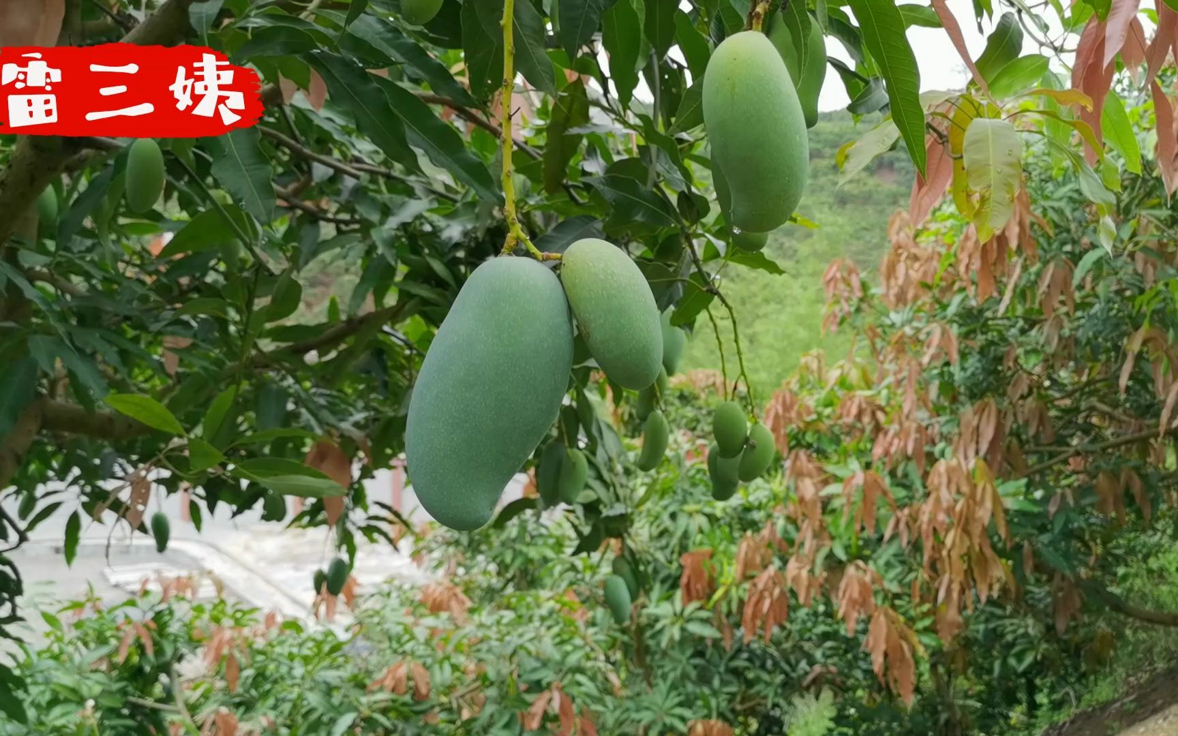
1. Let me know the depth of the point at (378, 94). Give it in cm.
Approximately 133 centimetres.
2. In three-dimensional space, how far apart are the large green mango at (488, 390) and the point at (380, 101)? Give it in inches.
Approximately 19 inches.
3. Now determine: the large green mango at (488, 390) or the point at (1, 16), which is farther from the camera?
The point at (1, 16).
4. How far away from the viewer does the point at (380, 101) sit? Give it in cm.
Approximately 133 centimetres.
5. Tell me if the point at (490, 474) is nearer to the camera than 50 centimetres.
No.
